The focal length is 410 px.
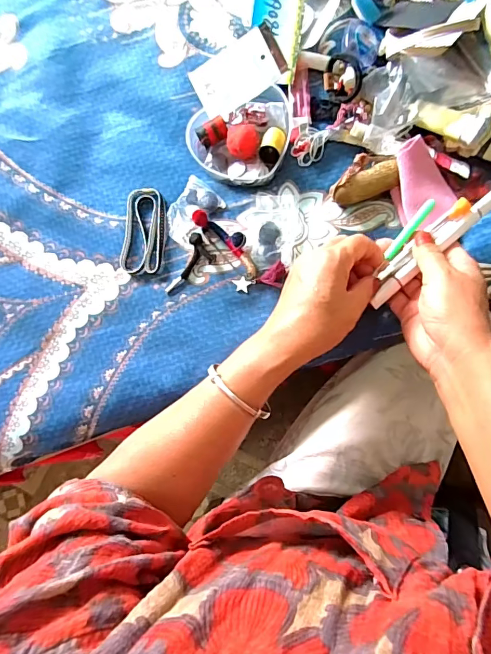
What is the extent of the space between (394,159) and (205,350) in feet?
0.840

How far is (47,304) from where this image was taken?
1.421 feet

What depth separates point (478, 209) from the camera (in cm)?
34.7

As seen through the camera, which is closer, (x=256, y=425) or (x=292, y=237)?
(x=292, y=237)

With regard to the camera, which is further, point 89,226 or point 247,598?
point 89,226

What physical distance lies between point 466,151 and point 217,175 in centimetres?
23.8

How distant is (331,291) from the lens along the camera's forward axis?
31.2 centimetres

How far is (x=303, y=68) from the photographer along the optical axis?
0.423m

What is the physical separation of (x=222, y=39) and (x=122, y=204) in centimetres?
20.2

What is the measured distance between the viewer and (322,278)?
0.315 m

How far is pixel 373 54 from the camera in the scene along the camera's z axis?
1.325ft

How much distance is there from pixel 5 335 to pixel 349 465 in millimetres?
380

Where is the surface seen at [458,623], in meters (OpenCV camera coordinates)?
(0.100, 0.140, 0.180)

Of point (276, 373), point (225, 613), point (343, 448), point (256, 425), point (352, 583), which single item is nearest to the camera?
point (225, 613)

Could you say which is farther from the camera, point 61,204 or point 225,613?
point 61,204

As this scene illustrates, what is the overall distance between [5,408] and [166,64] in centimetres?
39.7

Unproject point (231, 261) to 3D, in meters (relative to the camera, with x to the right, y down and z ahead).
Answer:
(-0.013, -0.065, 0.412)

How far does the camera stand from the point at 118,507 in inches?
10.64

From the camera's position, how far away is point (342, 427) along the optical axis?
401 millimetres

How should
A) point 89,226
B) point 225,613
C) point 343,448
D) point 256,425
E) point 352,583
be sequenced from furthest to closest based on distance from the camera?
1. point 256,425
2. point 89,226
3. point 343,448
4. point 352,583
5. point 225,613

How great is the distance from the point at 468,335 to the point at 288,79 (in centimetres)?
31.0

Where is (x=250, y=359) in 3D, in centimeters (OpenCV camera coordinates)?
(0.4, 2.6, 32.1)

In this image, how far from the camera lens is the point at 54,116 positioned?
1.515 feet
